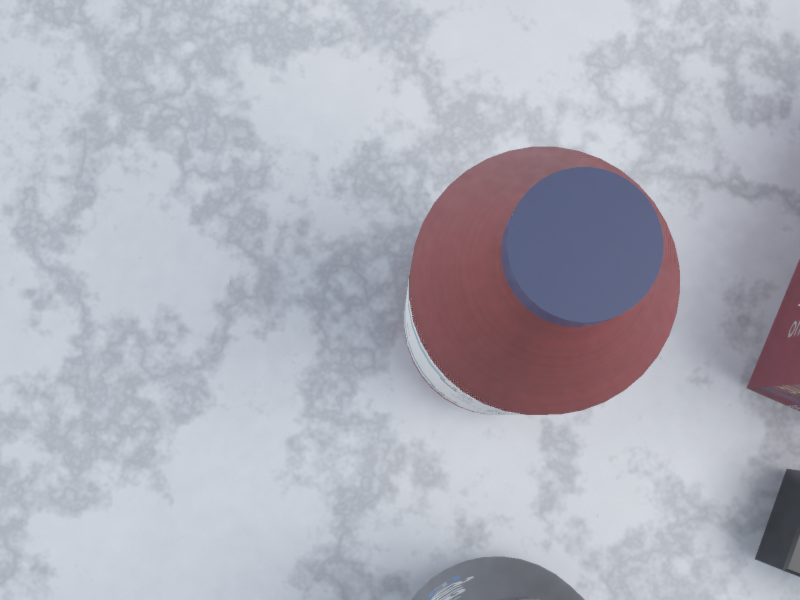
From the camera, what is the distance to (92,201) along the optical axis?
44.8 centimetres

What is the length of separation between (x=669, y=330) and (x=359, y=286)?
0.166m

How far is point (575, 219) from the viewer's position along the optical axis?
24.0 centimetres

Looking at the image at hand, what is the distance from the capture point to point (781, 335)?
428mm

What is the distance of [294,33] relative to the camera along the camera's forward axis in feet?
1.491

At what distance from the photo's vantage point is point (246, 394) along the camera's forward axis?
44.2 centimetres

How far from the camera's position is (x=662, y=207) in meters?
0.449

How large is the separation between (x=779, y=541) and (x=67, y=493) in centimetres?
24.4

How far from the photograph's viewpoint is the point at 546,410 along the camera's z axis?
297 millimetres

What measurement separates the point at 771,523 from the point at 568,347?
0.654 feet

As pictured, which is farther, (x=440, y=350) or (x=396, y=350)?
(x=396, y=350)

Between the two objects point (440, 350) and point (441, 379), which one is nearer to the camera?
point (440, 350)

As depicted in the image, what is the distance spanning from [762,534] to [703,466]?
0.031 m

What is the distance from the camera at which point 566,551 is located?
0.438m

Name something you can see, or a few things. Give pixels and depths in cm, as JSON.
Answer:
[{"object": "bottle", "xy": [556, 271], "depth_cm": 23.9}]

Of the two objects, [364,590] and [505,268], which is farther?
[364,590]

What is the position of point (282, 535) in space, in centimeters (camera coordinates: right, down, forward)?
(-4.1, 8.2, 43.8)

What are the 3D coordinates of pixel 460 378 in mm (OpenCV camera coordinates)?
(14, 19, 298)
